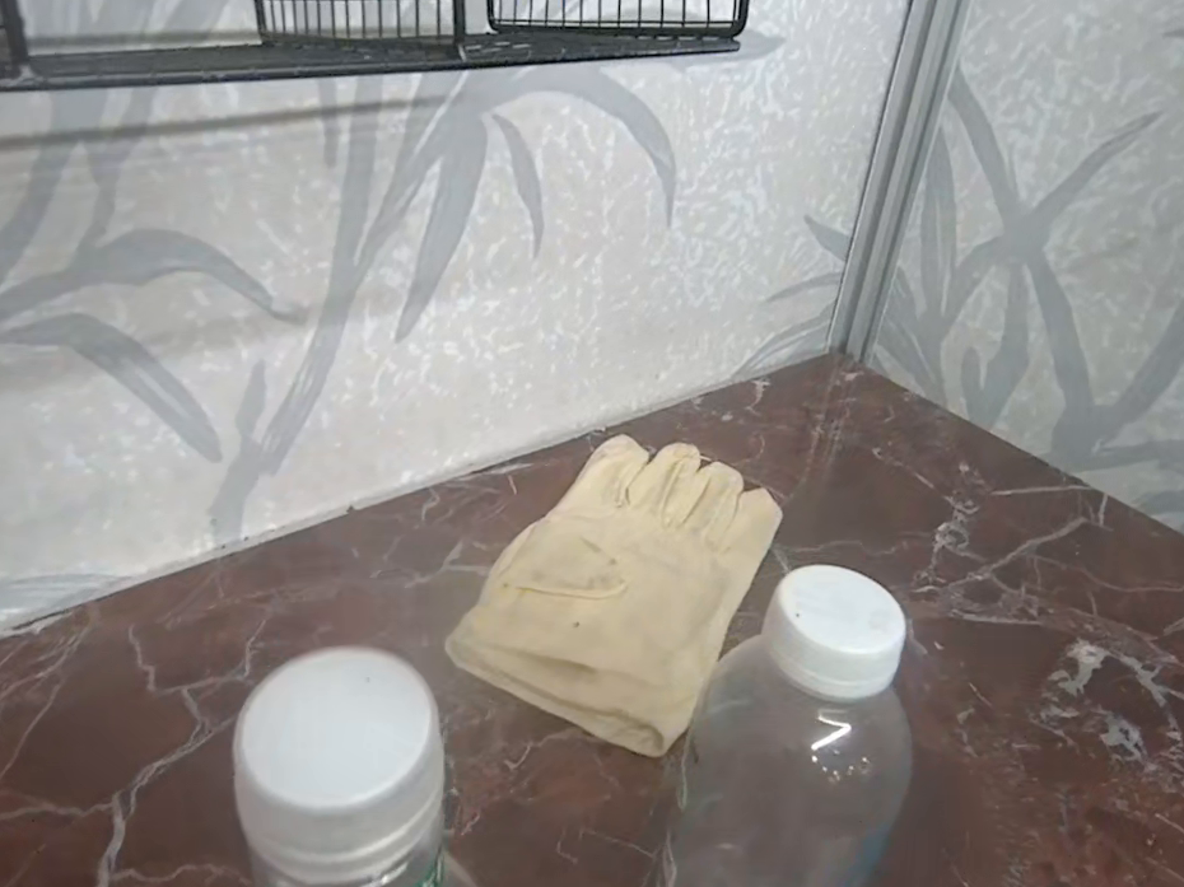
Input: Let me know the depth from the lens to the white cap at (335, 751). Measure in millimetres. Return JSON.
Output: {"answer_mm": 162}
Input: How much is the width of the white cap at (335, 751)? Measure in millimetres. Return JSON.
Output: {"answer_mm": 39}
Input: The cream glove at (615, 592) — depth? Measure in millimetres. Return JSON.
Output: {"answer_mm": 506}
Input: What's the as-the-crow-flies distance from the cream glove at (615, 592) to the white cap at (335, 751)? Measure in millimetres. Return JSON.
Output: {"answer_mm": 355}
